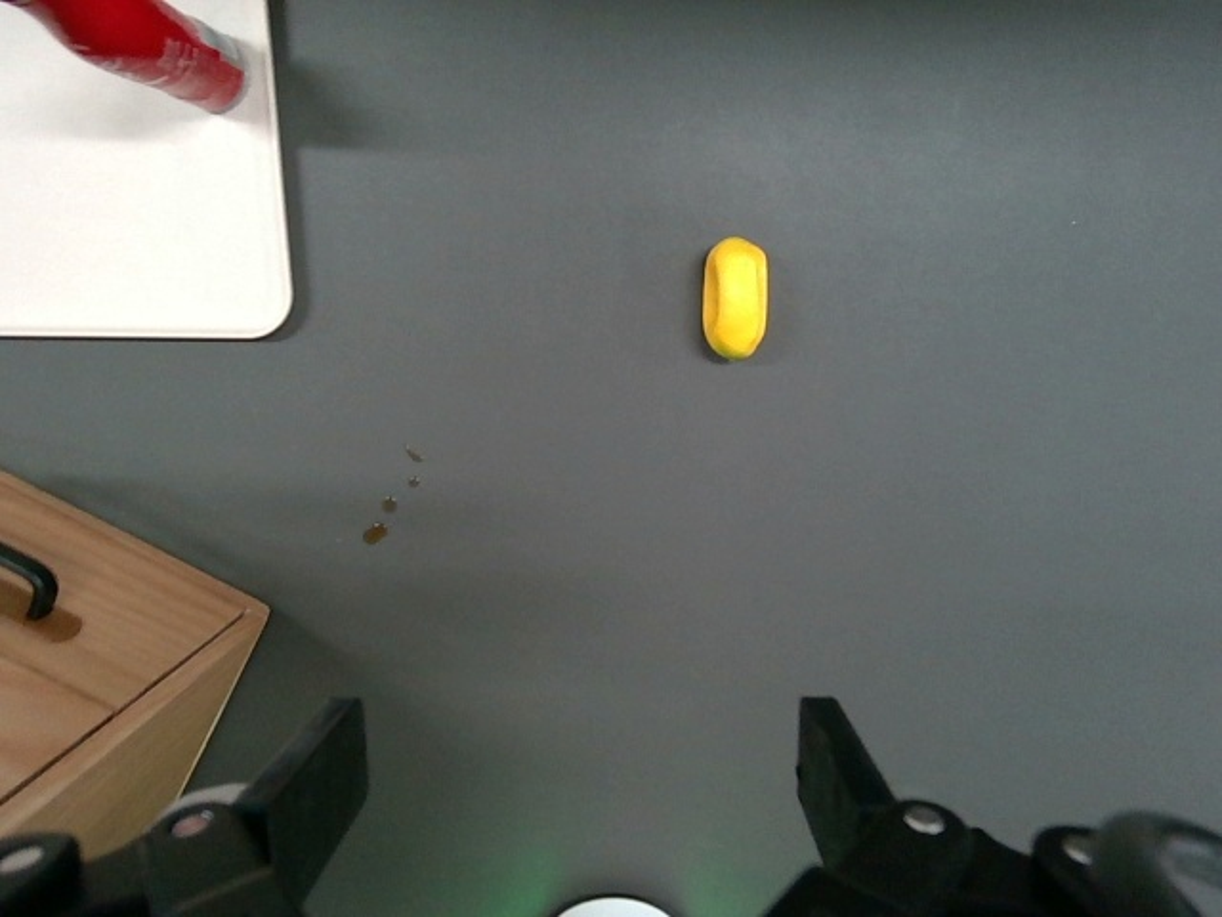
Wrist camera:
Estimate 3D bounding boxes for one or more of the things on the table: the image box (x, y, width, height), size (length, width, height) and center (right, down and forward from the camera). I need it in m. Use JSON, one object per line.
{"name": "yellow oval object", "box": [703, 237, 65, 122], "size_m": [0.078, 0.042, 0.047], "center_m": [0.085, -0.112, 0.517]}

